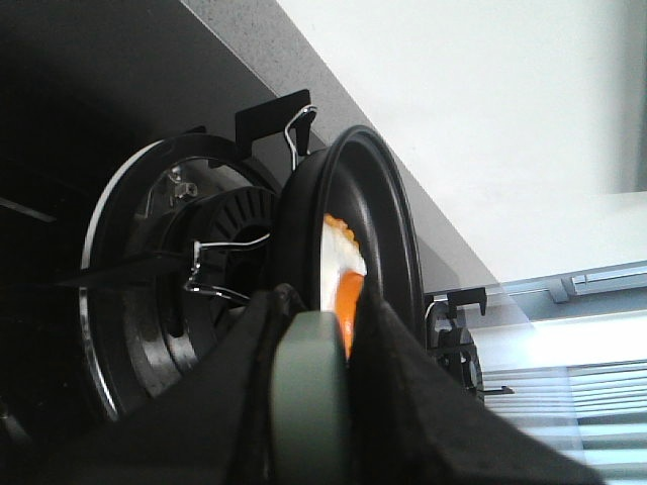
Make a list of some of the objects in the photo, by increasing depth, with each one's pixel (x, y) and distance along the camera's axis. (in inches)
orange and white object: [343, 267]; 9.1 in
black round plastic part: [245, 213]; 10.0 in
black round pan: [356, 180]; 11.8 in

